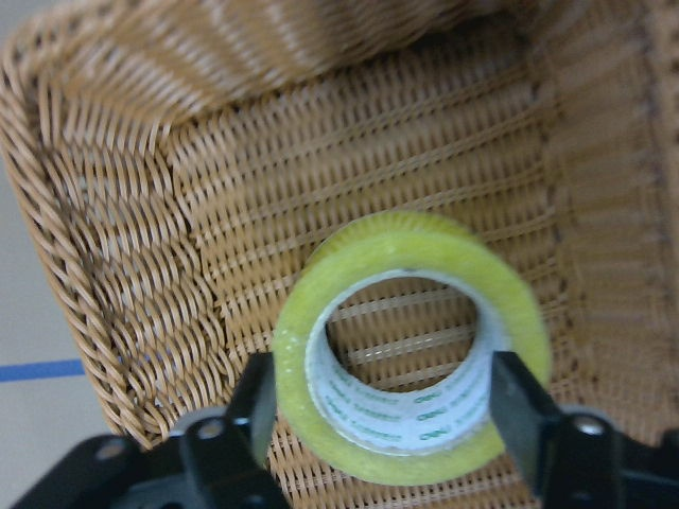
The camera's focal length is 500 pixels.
[INFO] hand lateral shift for the tape @ (430, 435) (centimetres; count left as positive): -2.3
[INFO] the tape @ (430, 435) distance along gripper axis (centimetres): 4.7
